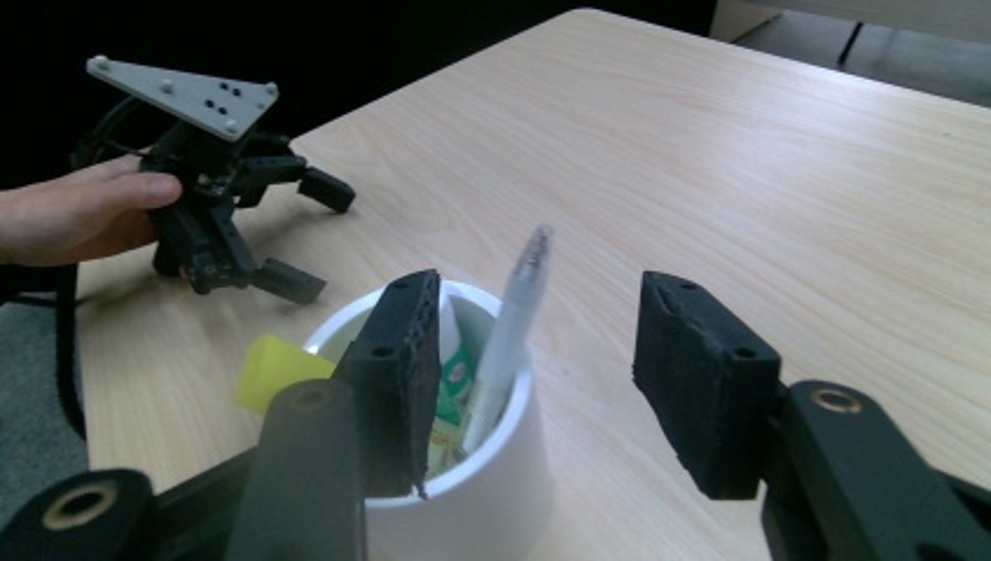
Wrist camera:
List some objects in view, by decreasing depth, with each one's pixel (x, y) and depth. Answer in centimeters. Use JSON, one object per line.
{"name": "white cup", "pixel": [491, 506], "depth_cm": 16.0}
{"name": "clear plastic pen", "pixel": [503, 349], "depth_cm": 15.7}
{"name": "yellow object", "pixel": [272, 363], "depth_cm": 15.2}

